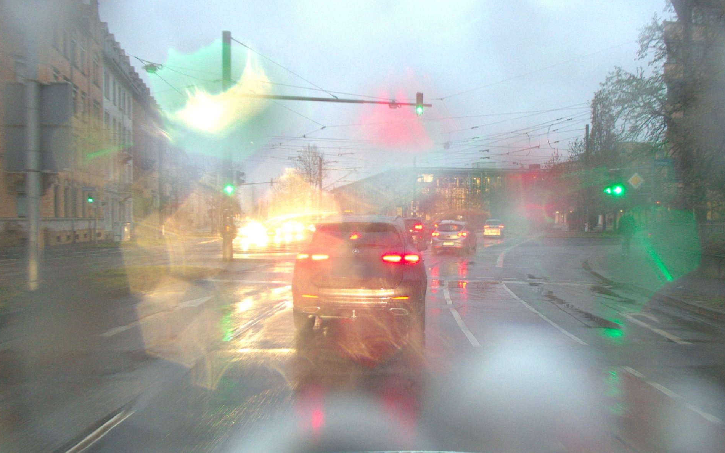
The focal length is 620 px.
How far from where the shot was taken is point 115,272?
48.9ft

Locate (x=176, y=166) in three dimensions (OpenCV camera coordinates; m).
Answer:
(-15.25, -4.71, 50.72)

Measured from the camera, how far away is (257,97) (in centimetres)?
2287

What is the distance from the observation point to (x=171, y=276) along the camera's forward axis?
14.8 meters

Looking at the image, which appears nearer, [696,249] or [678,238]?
[696,249]

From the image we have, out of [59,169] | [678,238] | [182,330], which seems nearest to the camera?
[182,330]

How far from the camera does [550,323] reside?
9.69 m

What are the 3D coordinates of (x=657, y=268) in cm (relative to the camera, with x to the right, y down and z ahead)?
(967, 130, 2008)

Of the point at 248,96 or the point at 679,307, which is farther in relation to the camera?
the point at 248,96

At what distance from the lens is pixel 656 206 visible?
68.4 ft

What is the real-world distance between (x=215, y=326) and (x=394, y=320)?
112 inches

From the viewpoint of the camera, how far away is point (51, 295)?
10422 mm

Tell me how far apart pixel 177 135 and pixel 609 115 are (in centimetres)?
3643

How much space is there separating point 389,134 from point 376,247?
1.35 meters

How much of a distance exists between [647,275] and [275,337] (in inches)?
564

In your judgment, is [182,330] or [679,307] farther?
[679,307]

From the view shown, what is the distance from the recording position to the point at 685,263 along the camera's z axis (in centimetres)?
1818

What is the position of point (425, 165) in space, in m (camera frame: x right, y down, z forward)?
(0.79, -0.73, 7.73)

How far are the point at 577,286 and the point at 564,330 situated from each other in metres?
6.94

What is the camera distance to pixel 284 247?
761 cm

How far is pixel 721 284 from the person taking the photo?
14.3 meters

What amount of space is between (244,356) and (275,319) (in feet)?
1.97

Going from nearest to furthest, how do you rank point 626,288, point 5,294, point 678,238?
point 5,294 < point 626,288 < point 678,238
